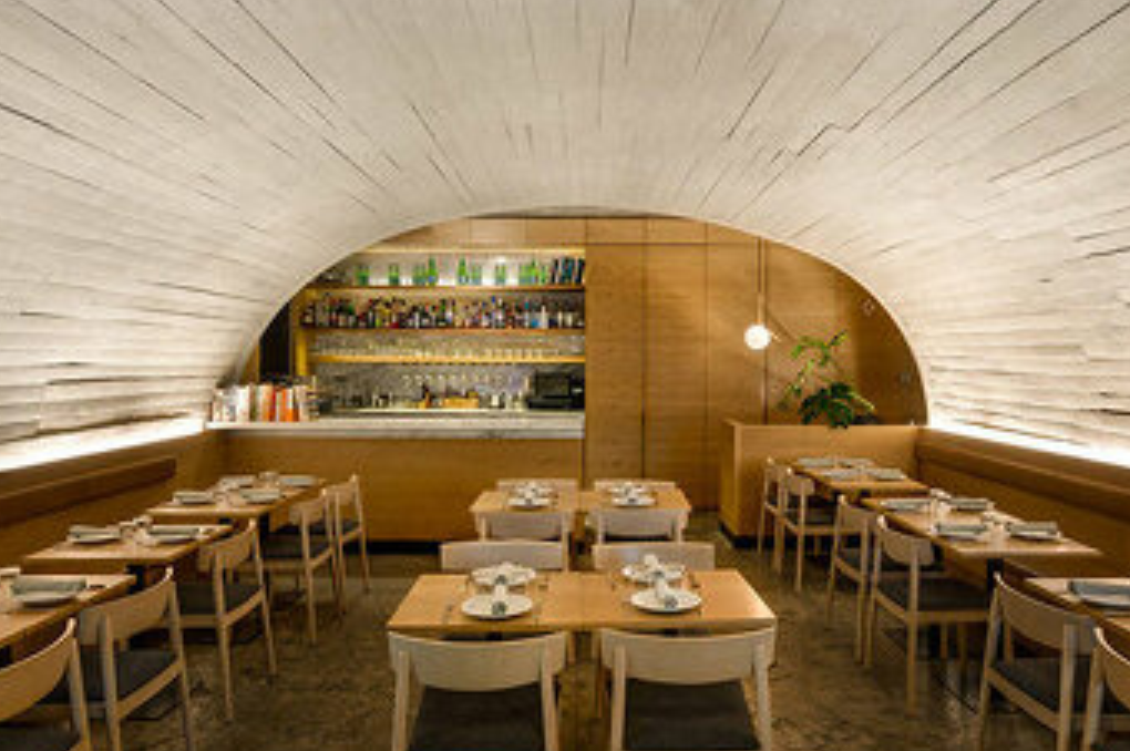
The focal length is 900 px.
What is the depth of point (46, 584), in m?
3.55
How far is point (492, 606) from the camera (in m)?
3.27
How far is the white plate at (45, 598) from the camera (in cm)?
336.7
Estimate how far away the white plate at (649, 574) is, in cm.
366.8
